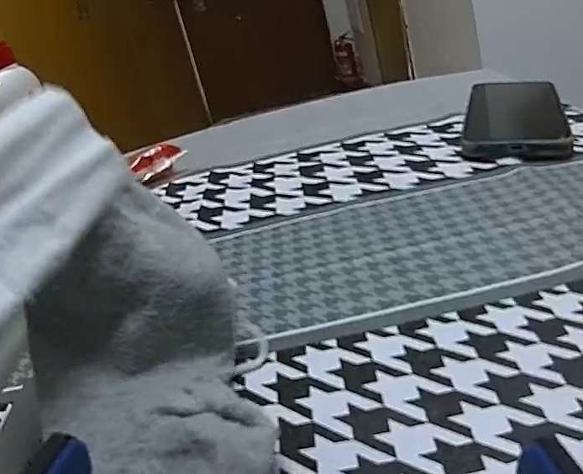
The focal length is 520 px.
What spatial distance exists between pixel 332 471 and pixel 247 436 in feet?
0.092

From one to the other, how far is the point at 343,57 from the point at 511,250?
3.683 m

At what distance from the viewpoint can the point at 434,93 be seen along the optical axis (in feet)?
1.602

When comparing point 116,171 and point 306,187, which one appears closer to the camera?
point 116,171

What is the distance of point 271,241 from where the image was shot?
0.947ft

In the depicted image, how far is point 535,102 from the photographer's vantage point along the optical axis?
369mm

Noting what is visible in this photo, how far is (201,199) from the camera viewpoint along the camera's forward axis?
1.217 feet

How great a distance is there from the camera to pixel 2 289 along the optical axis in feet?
0.454

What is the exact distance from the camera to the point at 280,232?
29.5 cm

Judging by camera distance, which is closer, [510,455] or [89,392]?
[510,455]

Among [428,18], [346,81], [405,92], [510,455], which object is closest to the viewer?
[510,455]

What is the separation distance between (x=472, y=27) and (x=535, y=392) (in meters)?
1.305

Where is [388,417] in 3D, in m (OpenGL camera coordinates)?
(0.032, -0.058, -0.158)

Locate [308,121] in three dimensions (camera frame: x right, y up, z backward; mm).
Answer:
(16, 112, -491)

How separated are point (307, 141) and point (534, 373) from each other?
313mm

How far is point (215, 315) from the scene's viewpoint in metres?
0.176

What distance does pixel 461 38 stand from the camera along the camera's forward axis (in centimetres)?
134.6

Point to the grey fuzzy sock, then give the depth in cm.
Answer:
[168,358], 17.0 cm

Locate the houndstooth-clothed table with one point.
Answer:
[470,392]
